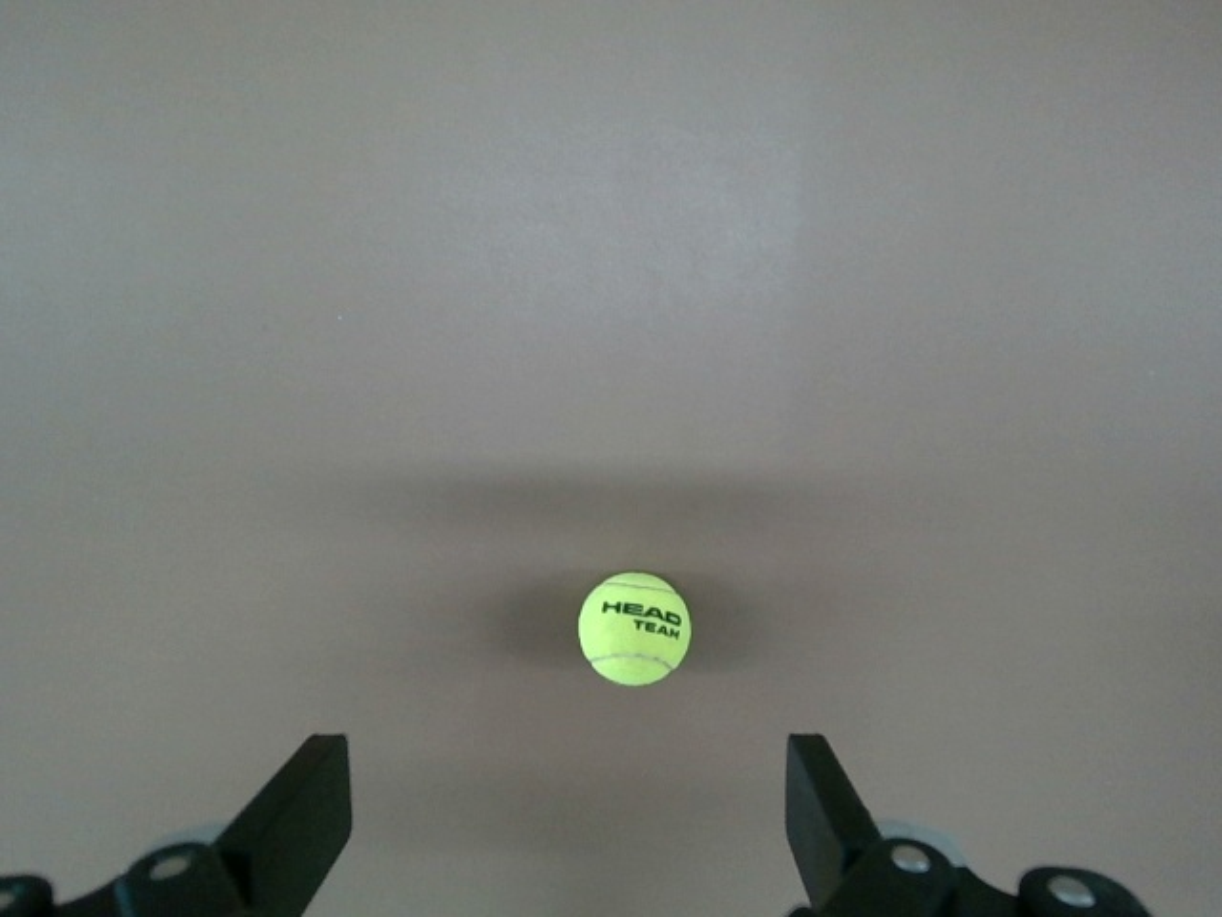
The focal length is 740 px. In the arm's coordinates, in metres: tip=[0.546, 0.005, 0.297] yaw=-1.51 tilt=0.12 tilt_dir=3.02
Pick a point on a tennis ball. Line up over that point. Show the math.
Tennis ball: at (634, 625)
Going straight down, the gripper lands at: (610, 470)
Gap right in the picture ~ 0.013 m
Gap up in the picture ~ -0.076 m
Picture right, in the arm's axes = (cos(yaw), sin(yaw)) = (cos(-1.51), sin(-1.51)) = (0.061, -0.998)
Picture up, in the arm's axes = (-sin(yaw), cos(yaw)) = (0.998, 0.061)
Move = gap right * picture right + gap up * picture up = 0.013 * (0.061, -0.998) + (-0.076) * (0.998, 0.061) = (-0.075, -0.018) m
Goal = tip + move = (0.546, 0.005) + (-0.075, -0.018) = (0.471, -0.013) m
Length of the move = sqrt((-0.075)**2 + (-0.018)**2) = 0.077 m
Lined up already (within 0.02 m)? 0.077 >= 0.02, so no
